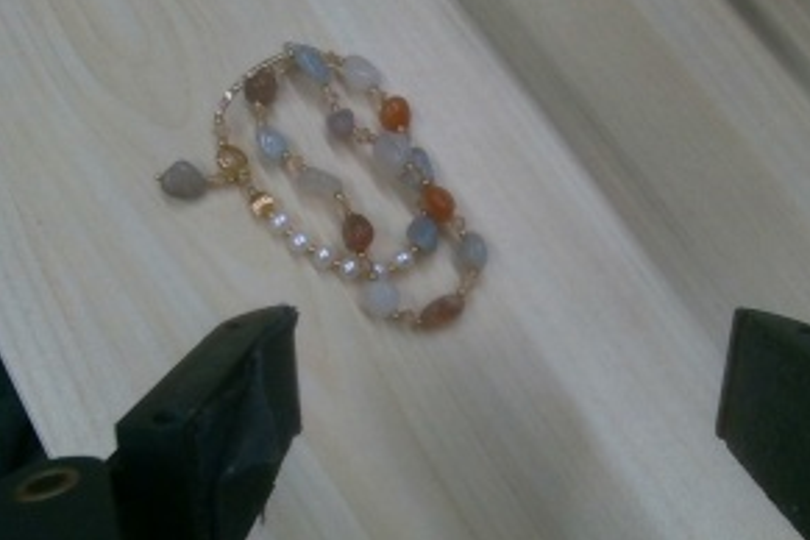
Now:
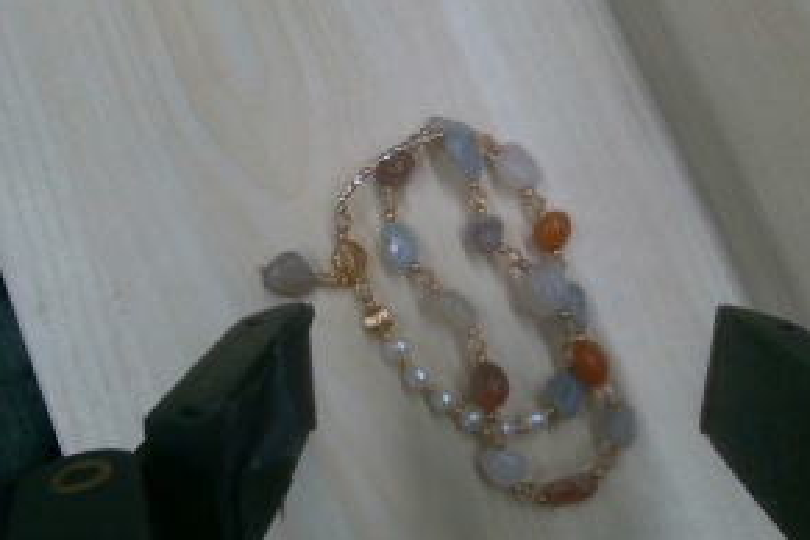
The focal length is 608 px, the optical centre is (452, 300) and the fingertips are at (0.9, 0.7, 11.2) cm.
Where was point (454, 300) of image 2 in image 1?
[320, 174]
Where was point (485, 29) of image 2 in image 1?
out of view
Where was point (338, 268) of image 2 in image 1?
[222, 168]
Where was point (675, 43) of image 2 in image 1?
out of view
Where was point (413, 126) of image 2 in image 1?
[270, 53]
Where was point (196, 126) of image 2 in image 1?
[94, 84]
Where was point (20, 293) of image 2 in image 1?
out of view
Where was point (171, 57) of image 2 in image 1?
[67, 36]
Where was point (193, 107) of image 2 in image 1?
[90, 70]
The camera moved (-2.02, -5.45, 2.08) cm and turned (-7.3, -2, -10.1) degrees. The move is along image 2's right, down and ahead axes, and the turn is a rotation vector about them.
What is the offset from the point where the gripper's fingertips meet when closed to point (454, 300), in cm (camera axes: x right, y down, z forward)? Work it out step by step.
In image 1: (320, 174)
Lens distortion: small
Without the rotation = (320, 174) rotated by (7.3, 2, 10.1) degrees = (369, 72)
Disparity in y = 72 - 300 = -228 px
Pixels from centre = 72 - 300 = -228 px
Depth = (focal length * move down - pixels from centre * move ahead) / disparity = (608 * (-5.45) - (-228) * 2.08) / (-228) = (-3313.6 - (-474.24)) / (-228) = -2839.36 / (-228) = 12.5 cm
Right of the camera = (x - centre x) * depth / focal length = (454 - 452) * 12.5 / 608 = 0.0 cm
Down from the camera = (y - centre y) * depth / focal length = (300 - 300) * 12.5 / 608 = 0.0 cm
From the fingertips = (right, down, depth) - fingertips = (0.0, 0.0, 12.5) - (0.9, 0.7, 11.2) = (-0.9, -0.7, 1.3) cm
Between the fingers? maybe
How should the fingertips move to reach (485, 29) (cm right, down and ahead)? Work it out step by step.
In image 1: out of view, so can't triangulate
Estimated depth ≈ 13.8 cm
Right of the camera = (x - centre x) * depth / focal length = (485 - 452) * 13.8 / 608 = 0.7 cm
Down from the camera = (y - centre y) * depth / focal length = (29 - 300) * 13.8 / 608 = -6.2 cm
From the fingertips = (right, down, depth) - fingertips = (0.7, -6.2, 13.8) - (0.9, 0.7, 11.2) = (-0.2, -6.9, 2.6) cm
Between the fingers? no
